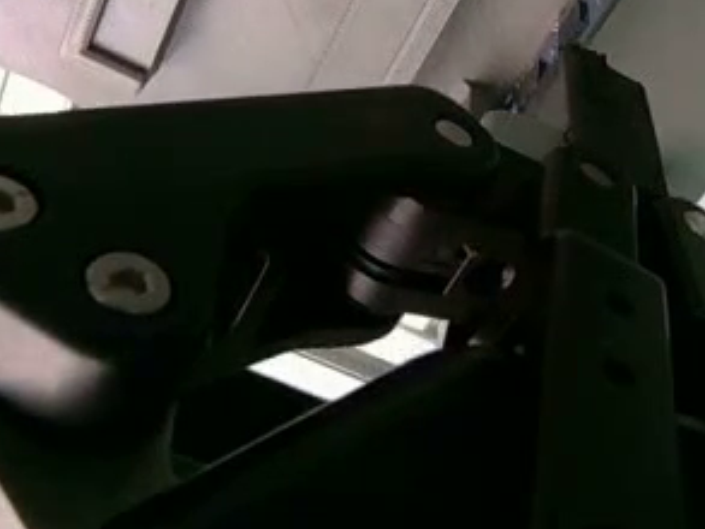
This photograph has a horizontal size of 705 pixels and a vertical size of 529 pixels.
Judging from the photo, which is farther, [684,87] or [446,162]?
[684,87]

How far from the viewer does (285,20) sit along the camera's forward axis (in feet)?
0.654

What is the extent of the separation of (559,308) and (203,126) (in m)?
0.041

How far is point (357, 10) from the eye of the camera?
186 millimetres

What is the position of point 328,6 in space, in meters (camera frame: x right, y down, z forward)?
(-0.005, -0.053, 0.195)

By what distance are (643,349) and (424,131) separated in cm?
3.9

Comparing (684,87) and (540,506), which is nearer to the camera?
(540,506)

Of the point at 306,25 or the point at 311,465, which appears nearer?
the point at 311,465

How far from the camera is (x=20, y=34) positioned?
213 mm

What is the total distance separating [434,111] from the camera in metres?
0.119

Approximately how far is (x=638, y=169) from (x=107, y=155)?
73mm

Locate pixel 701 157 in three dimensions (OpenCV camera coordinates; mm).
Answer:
(77, -23, 203)

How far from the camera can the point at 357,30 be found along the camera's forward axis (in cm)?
18.9

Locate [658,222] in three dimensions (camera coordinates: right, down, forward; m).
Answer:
(0.040, -0.005, 0.123)

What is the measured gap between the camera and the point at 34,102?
0.232 m

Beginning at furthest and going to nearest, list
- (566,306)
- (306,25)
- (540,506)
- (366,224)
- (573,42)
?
1. (306,25)
2. (573,42)
3. (366,224)
4. (566,306)
5. (540,506)

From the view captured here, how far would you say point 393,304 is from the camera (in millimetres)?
113

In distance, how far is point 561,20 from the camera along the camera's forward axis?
0.609 ft

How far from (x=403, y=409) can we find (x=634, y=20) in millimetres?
131

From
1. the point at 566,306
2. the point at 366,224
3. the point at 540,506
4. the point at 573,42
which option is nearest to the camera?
the point at 540,506

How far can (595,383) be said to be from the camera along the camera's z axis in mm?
83
